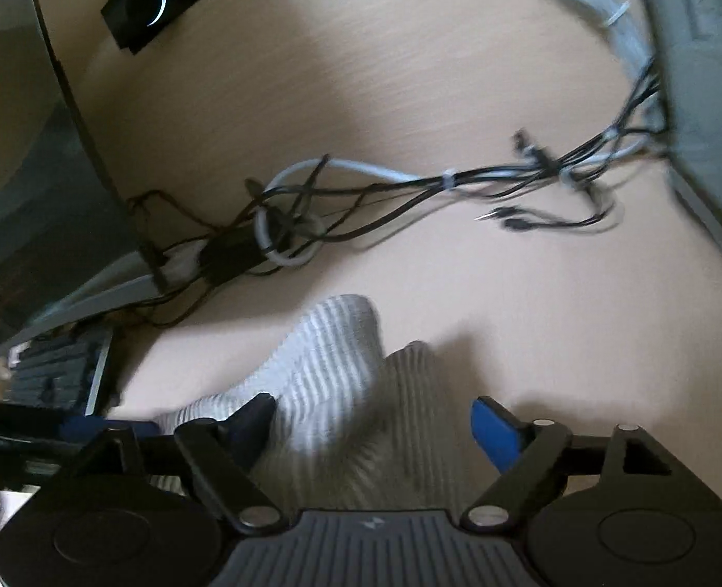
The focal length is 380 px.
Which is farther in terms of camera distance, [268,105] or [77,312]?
[268,105]

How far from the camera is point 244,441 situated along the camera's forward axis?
106 mm

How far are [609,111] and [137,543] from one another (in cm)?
40.0

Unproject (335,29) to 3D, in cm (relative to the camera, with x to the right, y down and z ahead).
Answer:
(-2.5, -23.9, 29.4)

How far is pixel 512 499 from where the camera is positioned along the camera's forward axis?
0.058 metres

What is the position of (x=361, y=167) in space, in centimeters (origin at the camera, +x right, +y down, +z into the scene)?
(0.0, -11.5, 34.3)

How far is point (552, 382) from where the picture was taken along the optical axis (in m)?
0.175

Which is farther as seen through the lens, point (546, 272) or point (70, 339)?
point (70, 339)

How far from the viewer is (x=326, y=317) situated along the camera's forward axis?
148 mm

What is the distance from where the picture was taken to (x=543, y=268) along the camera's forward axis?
9.31 inches

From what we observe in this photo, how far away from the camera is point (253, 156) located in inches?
15.91

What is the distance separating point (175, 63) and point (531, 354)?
438 millimetres

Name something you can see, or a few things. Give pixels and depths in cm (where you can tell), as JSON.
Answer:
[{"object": "small black speaker", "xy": [145, 4]}, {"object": "striped garment", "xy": [338, 374], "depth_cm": 13.5}, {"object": "desk", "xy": [421, 88], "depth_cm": 31.6}]

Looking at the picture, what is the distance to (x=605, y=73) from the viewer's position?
251mm

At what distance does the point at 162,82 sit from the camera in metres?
0.358

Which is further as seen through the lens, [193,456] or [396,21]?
[396,21]

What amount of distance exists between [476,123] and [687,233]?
209 millimetres

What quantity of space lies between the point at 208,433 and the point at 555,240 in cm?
25.1
